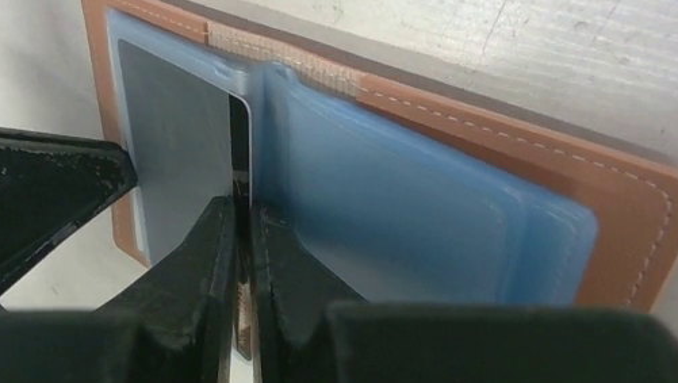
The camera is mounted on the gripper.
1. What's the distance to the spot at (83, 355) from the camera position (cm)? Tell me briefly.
About 3.1 centimetres.
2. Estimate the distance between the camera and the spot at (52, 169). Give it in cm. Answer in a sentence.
I'd say 16.5 centimetres.
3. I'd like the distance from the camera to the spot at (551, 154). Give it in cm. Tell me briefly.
About 10.8 centimetres.
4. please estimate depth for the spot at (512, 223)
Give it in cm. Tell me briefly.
Looks like 11.3 centimetres.
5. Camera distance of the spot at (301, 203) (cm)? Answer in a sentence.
The spot at (301, 203) sits about 14.6 centimetres away.
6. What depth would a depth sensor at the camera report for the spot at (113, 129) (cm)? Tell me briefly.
Roughly 18.3 centimetres.
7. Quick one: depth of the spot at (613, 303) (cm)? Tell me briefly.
Depth: 11.3 centimetres.
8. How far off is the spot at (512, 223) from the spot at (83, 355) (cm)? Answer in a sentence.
My estimate is 9.4 centimetres.
